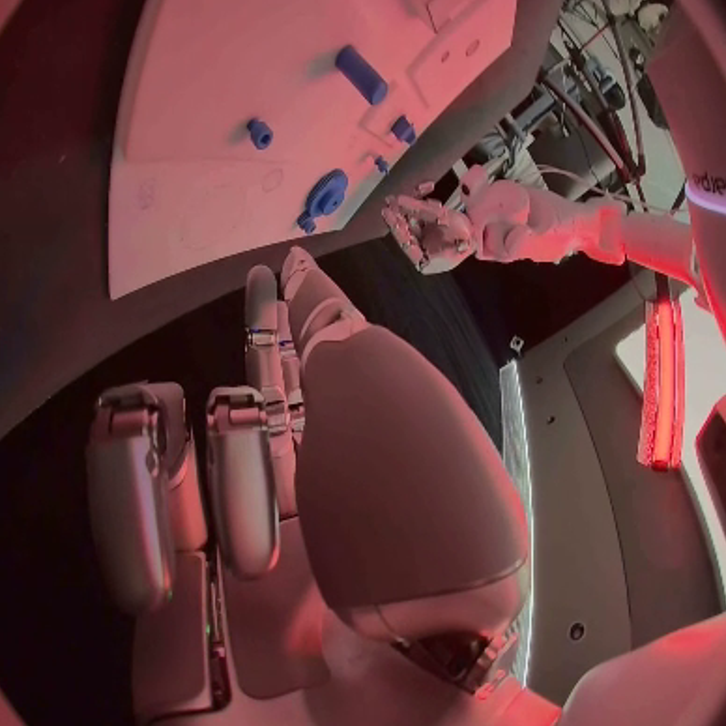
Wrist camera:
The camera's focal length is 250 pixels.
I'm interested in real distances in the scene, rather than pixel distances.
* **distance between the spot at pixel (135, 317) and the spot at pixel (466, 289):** 114.4 inches.
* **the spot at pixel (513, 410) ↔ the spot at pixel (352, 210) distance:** 106.8 inches.
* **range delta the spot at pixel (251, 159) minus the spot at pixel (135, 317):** -1.3 inches.
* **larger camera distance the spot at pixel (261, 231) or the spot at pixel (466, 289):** The spot at pixel (466, 289).
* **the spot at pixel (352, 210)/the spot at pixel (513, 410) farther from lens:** The spot at pixel (513, 410).
